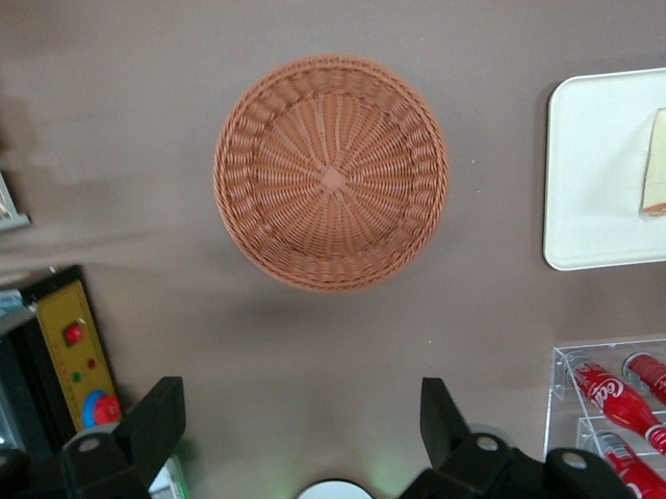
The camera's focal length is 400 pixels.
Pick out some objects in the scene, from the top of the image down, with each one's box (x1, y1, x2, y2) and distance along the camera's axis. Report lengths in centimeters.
brown wicker basket: [214, 55, 449, 291]; 54.2 cm
white rectangular tray: [544, 69, 666, 270]; 54.3 cm
white rectangular tray: [0, 173, 29, 231]; 54.0 cm
black and yellow machine: [0, 265, 121, 459]; 49.7 cm
clear plastic container: [544, 340, 666, 478]; 66.2 cm
red soda bottle: [566, 350, 666, 454]; 51.8 cm
red soda bottle: [584, 431, 666, 499]; 55.9 cm

